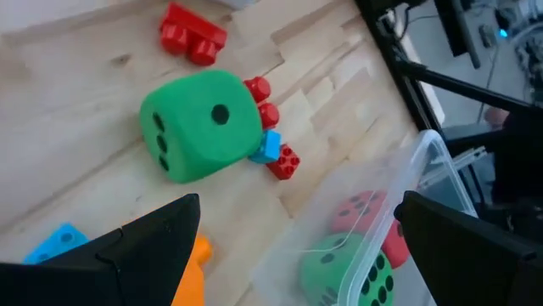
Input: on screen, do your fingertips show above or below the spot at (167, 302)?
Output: Above
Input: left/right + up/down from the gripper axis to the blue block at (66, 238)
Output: Left by 16.2 centimeters, down by 7.0 centimeters
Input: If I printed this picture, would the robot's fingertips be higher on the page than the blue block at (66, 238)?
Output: Yes
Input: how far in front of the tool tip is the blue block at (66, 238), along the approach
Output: 7.0 centimeters
